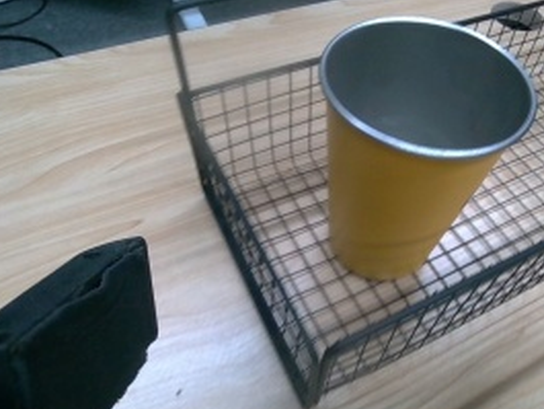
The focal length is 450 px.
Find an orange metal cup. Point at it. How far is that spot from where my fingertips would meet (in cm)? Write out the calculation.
Where the fingertips would meet: pixel (367, 251), depth ≈ 11.2 cm
Orange metal cup: pixel (413, 151), depth ≈ 15.0 cm
Forward = object depth - fingertip depth = 15.0 - 11.2 = 3.8 cm
Right of the fingertips ≈ 1.9 cm
Down from the fingertips ≈ -3.2 cm
Straight-line distance = √(forward² + right² + down²) = √(3.8² + 1.9² + (-3.2)²) = 5.3 cm
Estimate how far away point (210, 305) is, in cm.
23.5
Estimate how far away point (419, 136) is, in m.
0.237
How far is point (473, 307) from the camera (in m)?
0.228
